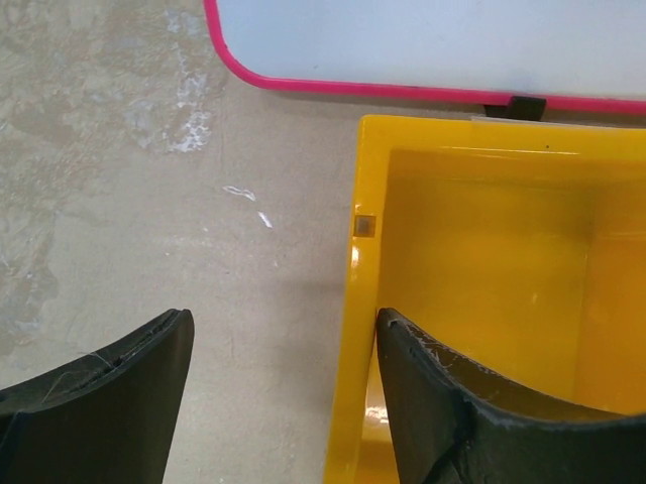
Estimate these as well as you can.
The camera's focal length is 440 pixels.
The distance between the camera and point (127, 390) comes out to 9.1 cm.
Point (200, 210) and point (123, 88) are 7.7 cm apart.
Seen from the camera, point (63, 347) lies at a depth of 22.8 cm.
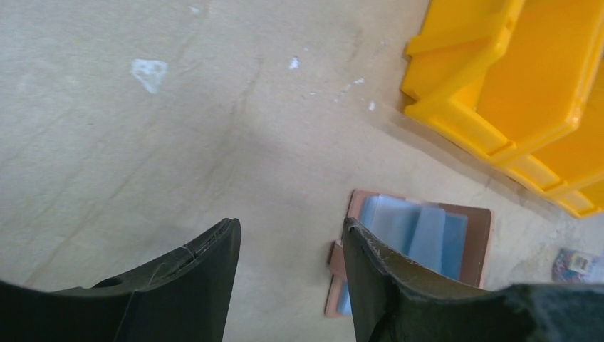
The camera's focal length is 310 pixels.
The distance between the camera and point (323, 293) comes out to 23.6 cm.
Point (412, 117) and point (344, 155) are 5.6 cm apart.
Seen from the camera, point (93, 70) lies at a depth of 14.3 cm.
